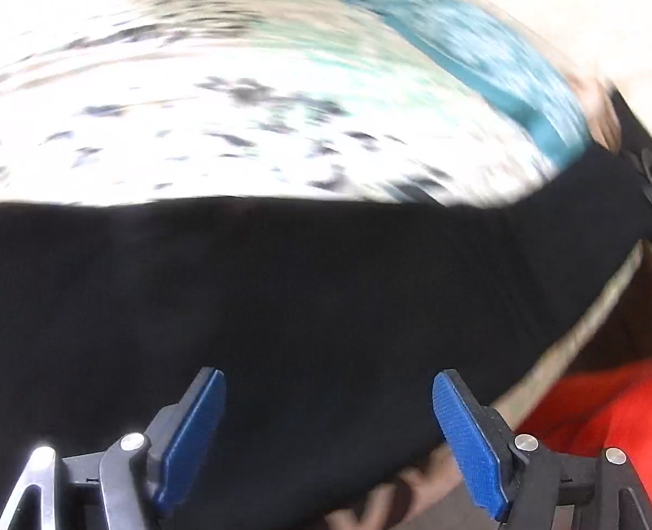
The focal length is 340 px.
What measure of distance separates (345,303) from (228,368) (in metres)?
0.078

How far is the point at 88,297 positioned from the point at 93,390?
48mm

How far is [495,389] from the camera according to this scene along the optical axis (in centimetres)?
19.8

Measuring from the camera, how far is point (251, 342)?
16.2 centimetres

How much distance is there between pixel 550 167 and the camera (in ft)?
1.556

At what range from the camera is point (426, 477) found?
6.30 inches

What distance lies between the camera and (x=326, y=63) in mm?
440

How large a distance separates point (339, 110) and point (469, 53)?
0.559 metres

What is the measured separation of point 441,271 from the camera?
24.0 centimetres

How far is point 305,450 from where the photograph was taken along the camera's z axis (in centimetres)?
14.2

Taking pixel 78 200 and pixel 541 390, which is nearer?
pixel 78 200

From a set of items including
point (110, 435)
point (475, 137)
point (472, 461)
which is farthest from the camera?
point (475, 137)

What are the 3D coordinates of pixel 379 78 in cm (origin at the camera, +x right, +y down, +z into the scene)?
(8.1, -28.3, 45.4)

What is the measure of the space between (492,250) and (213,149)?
0.830ft

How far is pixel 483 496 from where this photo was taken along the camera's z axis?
6.0 centimetres

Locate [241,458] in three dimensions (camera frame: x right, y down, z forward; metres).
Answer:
(-0.038, 0.086, 0.130)

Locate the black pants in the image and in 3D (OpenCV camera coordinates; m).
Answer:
(249, 304), at (-0.040, 0.020, 0.172)

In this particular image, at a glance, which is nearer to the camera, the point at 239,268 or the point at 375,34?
the point at 239,268
